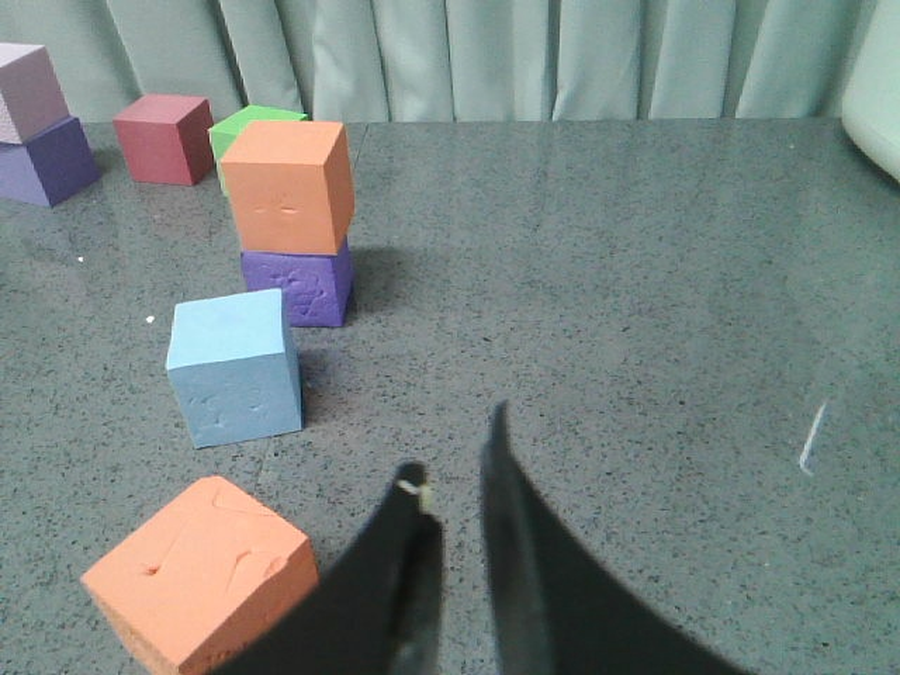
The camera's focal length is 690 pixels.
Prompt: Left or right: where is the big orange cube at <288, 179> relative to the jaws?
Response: From what I can see, left.

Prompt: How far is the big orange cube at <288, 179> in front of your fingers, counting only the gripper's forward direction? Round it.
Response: 30 cm or so.

